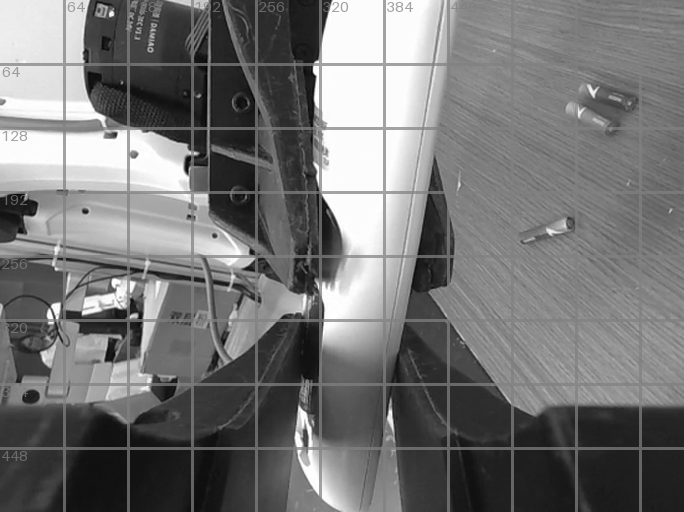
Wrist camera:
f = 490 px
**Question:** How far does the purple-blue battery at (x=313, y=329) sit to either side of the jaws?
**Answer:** 7 millimetres to the left

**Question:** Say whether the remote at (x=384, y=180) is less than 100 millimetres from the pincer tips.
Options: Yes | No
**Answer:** Yes

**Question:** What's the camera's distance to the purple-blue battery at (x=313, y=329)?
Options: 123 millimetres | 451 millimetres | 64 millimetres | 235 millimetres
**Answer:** 123 millimetres

